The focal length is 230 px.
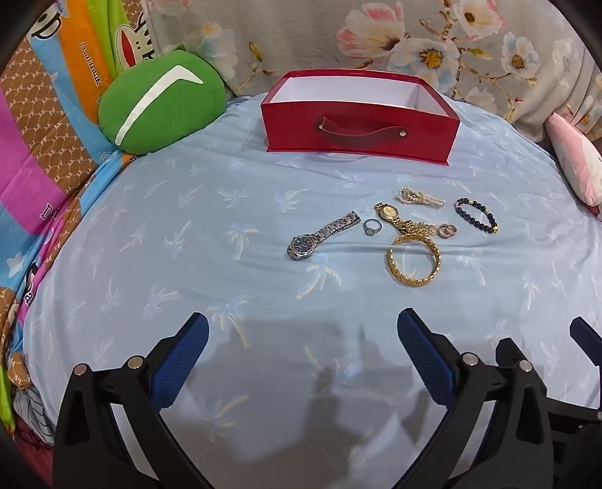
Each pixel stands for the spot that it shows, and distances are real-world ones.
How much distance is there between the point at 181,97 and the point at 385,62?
541 millimetres

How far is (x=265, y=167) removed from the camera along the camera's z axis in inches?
13.63

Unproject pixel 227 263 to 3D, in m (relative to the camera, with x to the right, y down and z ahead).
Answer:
(-0.077, 0.021, 0.234)

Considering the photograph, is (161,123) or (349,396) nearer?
(349,396)

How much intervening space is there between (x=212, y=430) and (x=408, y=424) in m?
0.153

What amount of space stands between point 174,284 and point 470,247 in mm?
339

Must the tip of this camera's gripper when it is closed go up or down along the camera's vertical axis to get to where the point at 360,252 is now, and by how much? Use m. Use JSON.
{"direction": "up", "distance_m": 0.026}

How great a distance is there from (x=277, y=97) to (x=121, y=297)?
428 mm

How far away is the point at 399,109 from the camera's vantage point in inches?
11.05

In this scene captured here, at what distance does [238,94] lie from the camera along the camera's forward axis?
573mm

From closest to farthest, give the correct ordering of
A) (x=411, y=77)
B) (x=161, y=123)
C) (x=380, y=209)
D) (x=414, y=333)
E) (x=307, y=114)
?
(x=414, y=333) < (x=380, y=209) < (x=307, y=114) < (x=411, y=77) < (x=161, y=123)

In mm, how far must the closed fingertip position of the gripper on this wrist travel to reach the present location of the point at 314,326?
67

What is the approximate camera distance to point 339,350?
17.2 cm

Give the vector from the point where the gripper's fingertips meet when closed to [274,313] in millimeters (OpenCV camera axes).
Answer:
(-23, 26, 66)

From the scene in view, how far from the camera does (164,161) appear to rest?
0.416m

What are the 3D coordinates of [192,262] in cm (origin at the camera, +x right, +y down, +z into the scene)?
(-12.0, 2.1, 23.8)

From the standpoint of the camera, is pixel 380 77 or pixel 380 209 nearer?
pixel 380 209

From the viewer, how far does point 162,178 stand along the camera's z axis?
368 millimetres

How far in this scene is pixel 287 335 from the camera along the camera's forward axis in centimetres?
18.3

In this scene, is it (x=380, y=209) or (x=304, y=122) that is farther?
(x=304, y=122)

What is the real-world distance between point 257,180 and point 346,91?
360mm

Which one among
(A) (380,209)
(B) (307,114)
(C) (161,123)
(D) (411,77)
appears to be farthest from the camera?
(C) (161,123)

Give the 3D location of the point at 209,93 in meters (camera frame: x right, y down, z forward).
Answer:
(-0.244, -0.405, 0.489)

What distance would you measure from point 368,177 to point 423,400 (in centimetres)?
28.3

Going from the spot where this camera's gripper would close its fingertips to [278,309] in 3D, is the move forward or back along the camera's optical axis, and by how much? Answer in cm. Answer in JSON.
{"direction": "forward", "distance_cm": 6.9}

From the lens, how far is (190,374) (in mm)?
161

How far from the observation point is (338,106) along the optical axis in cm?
29.9
